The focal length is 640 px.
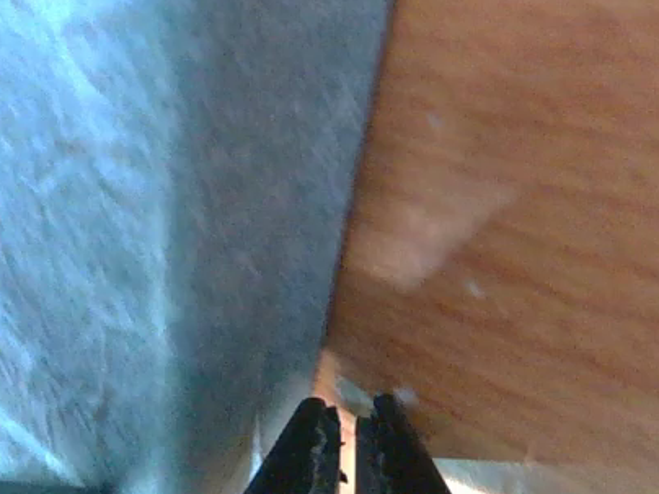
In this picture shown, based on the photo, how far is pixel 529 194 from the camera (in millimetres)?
66

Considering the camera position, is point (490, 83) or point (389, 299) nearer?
point (490, 83)

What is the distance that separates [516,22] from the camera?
0.192 ft

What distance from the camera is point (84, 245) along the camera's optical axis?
0.058 metres

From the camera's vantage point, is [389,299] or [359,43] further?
[389,299]

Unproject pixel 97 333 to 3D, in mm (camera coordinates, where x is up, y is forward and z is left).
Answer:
(-8, 64, 23)

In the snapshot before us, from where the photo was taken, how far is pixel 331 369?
9.9cm

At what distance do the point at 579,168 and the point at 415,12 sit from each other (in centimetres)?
2.3

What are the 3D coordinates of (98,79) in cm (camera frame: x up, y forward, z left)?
(1.3, 4.7, 1.7)

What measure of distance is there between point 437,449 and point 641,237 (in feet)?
0.150

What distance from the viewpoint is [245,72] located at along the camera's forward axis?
5.0 cm

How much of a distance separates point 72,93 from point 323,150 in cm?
2.7

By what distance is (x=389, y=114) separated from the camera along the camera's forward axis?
0.072 metres

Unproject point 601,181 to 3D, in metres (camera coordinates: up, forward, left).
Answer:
(0.006, 0.060, -0.026)

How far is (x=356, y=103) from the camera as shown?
0.226 feet

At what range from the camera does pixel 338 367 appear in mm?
98

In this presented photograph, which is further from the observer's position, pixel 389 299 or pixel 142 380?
pixel 389 299

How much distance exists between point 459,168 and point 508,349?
0.075 ft

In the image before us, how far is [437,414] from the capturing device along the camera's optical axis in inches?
3.51

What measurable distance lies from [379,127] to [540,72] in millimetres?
20
